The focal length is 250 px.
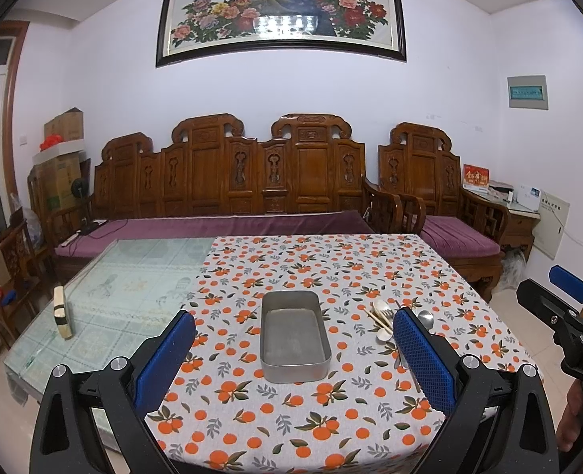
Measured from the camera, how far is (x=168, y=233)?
1.29m

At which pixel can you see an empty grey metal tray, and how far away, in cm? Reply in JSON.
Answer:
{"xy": [295, 333], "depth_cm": 49.0}

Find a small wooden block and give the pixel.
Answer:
[61, 312]

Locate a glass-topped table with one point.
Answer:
[135, 286]

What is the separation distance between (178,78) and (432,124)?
1889 millimetres

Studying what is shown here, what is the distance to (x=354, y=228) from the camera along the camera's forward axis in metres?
1.33

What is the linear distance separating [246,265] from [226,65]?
143.5cm

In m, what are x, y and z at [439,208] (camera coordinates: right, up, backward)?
(1.089, 0.213, -1.566)

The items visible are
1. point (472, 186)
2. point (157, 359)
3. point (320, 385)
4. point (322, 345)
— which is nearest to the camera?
point (157, 359)

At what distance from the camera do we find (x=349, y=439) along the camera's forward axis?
0.878 ft

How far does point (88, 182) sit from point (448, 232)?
263.5 cm

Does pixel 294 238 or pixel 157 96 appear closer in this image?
pixel 294 238

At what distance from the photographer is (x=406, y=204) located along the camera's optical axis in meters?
1.19

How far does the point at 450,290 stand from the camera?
1.954 feet

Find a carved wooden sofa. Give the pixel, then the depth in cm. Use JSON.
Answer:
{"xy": [230, 185], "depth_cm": 155.3}

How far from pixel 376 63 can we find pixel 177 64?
1421 millimetres

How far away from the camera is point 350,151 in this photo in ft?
4.99

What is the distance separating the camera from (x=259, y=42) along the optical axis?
1272 millimetres

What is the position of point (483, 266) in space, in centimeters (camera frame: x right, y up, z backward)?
(110.2, -16.4, -108.2)

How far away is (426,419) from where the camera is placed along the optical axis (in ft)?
0.90

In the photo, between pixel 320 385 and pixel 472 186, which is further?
pixel 472 186

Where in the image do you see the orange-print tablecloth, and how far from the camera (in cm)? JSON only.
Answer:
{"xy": [334, 266], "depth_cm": 74.6}
